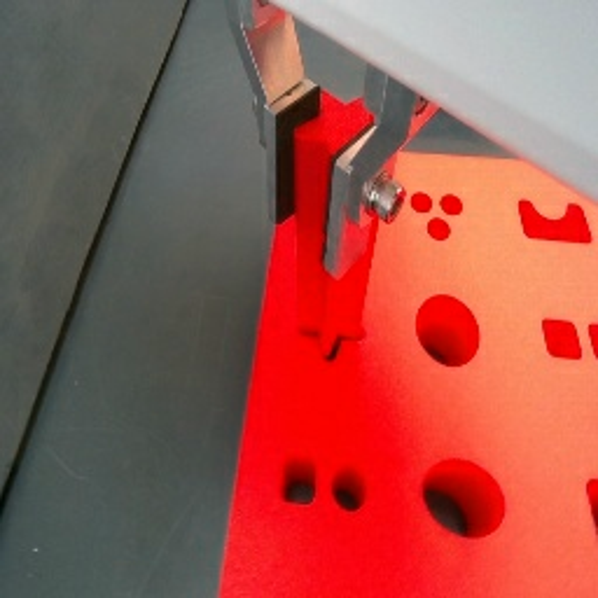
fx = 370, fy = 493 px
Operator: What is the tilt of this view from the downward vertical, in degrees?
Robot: ~34°
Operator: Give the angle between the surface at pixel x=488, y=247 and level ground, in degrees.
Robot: ~0°
